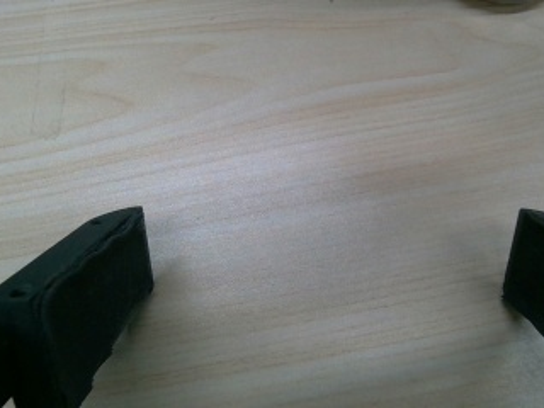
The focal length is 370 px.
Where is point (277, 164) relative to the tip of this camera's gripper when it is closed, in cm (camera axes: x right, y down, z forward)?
(-1.5, -2.0, 0.2)

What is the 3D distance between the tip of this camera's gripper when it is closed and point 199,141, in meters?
0.049

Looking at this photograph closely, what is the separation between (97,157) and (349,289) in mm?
87

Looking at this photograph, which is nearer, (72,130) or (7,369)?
(7,369)

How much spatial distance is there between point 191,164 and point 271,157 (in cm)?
2.5

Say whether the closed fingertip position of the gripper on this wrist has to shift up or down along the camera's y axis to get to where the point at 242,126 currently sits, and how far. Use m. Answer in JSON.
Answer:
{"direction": "up", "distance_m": 0.033}

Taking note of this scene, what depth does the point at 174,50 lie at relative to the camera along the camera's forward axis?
0.457 ft

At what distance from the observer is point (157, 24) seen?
0.146 m

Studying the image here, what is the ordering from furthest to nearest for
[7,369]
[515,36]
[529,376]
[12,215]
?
1. [515,36]
2. [12,215]
3. [529,376]
4. [7,369]

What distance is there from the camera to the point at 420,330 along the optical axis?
9.0 centimetres

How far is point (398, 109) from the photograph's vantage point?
0.121 meters

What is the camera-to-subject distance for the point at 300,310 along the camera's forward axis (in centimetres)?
9.4

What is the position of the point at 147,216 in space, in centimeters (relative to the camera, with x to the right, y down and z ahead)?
(-3.6, 0.4, 10.9)

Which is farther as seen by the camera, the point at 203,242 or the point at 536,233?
the point at 203,242

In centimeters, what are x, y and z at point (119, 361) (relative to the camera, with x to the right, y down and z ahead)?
(-3.7, 3.8, 9.2)

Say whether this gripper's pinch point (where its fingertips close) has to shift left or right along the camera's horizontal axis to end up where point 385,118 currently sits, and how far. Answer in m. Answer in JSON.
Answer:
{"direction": "right", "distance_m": 0.021}

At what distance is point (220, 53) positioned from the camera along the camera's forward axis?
0.137 metres

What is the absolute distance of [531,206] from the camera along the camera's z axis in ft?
0.336

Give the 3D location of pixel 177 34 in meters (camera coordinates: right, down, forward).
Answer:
(-0.036, -0.065, 0.143)

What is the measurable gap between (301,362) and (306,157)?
5.9 cm

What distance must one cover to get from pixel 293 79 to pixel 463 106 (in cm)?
5.9

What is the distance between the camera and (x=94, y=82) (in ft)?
0.440

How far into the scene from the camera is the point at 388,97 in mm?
124

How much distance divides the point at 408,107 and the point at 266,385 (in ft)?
0.312

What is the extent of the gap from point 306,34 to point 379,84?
36mm

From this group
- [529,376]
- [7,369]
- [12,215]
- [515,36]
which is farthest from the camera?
[515,36]
